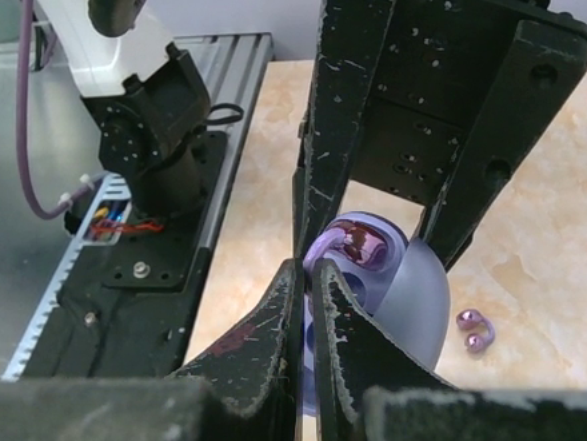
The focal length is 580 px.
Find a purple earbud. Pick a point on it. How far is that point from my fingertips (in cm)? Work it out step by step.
Where the fingertips would meet: pixel (311, 273), depth ≈ 14.9 cm
Purple earbud: pixel (470, 320), depth ≈ 40.9 cm
Forward = object depth - fingertip depth = 40.9 - 14.9 = 26.0 cm
Right of the fingertips ≈ 10.5 cm
Down from the fingertips ≈ 6.9 cm
Distance = √(forward² + right² + down²) = √(26.0² + 10.5² + 6.9²) = 28.9 cm
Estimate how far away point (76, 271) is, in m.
0.485
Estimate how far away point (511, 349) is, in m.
0.401
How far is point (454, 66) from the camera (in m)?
0.182
